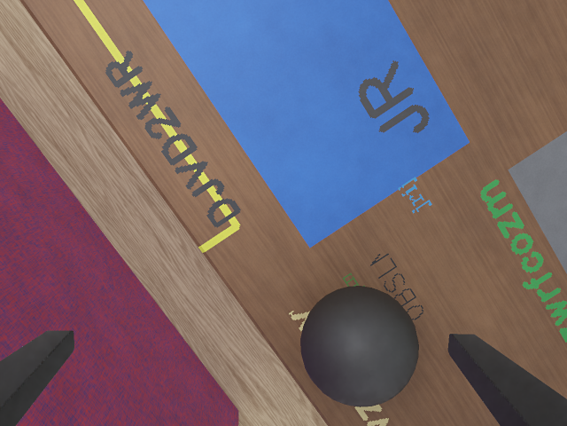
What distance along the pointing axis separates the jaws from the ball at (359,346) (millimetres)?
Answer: approximately 71 millimetres
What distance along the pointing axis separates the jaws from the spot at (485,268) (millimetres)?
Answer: approximately 128 millimetres
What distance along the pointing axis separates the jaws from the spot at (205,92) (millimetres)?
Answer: approximately 123 millimetres
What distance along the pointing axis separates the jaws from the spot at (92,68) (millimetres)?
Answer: approximately 121 millimetres
